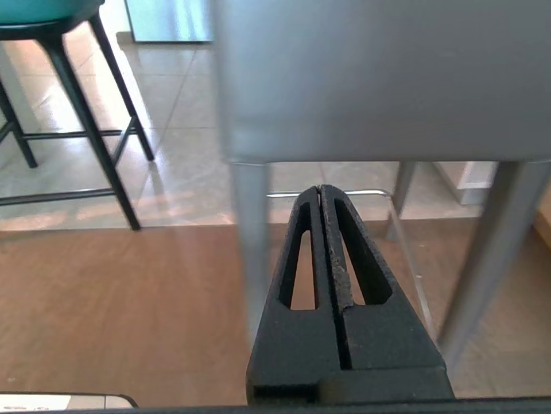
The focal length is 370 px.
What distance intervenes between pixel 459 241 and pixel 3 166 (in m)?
1.54

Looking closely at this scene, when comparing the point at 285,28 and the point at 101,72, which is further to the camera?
the point at 101,72

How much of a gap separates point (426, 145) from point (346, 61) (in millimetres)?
128

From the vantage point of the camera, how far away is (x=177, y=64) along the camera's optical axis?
2.17 m

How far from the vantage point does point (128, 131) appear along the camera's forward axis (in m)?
1.17

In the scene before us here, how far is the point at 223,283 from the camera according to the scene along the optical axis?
94.6cm

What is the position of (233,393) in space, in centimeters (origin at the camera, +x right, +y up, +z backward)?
(-8.3, -37.3, -73.9)

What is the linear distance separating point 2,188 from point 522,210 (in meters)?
1.45

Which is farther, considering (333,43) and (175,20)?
(175,20)

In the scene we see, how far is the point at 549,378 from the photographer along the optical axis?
74.8 cm

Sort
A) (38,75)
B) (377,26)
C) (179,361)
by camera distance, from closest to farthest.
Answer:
1. (377,26)
2. (179,361)
3. (38,75)

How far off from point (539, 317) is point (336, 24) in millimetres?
913

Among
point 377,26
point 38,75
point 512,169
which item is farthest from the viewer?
point 38,75

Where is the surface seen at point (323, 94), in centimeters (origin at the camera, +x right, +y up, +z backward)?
(4.5, 10.5, -34.3)

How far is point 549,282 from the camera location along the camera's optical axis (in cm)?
92.9

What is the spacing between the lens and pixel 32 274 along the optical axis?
96.9 centimetres

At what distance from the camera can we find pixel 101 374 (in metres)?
0.77

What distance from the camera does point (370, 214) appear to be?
1.14 meters

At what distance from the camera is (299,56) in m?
0.32

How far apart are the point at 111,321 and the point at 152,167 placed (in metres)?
0.63

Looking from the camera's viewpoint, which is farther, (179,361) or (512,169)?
(179,361)

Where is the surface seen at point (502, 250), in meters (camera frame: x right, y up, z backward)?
(0.307, -0.059, -0.480)

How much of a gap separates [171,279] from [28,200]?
441 millimetres
